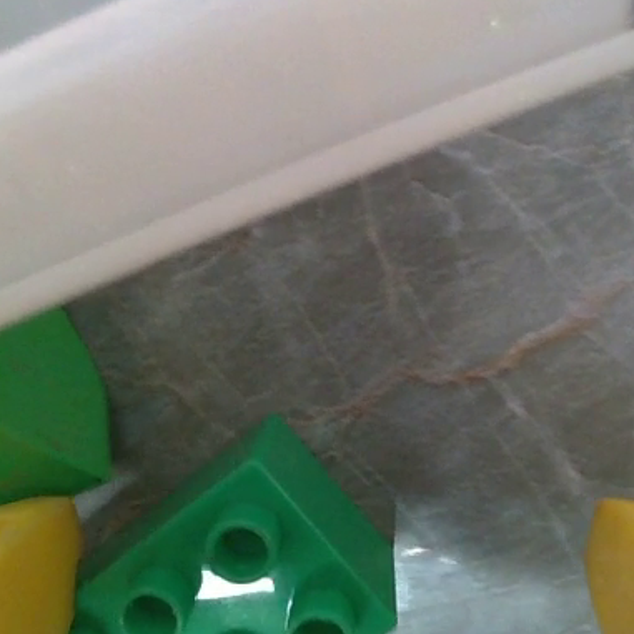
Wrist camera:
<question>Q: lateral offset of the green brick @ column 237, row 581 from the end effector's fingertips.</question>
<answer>About 1.3 centimeters left.</answer>
